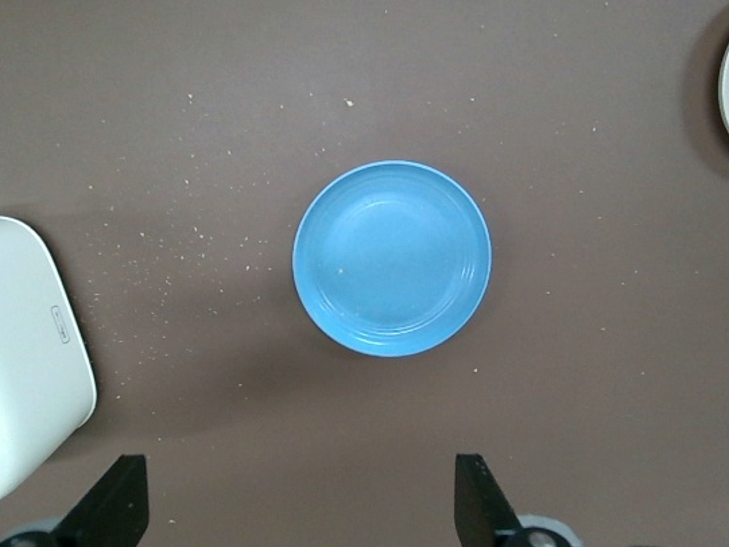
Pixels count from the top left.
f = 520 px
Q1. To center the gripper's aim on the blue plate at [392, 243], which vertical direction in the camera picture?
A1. Direction: up.

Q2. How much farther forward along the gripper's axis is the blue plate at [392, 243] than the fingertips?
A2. Around 0.374 m forward.

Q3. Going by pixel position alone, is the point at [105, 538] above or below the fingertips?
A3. In the 2D image, the point at [105, 538] is below the fingertips.

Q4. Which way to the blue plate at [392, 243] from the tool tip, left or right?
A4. Right, as far as I can tell.

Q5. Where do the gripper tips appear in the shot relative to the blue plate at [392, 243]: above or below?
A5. In the shot, the gripper tips are below the blue plate at [392, 243].

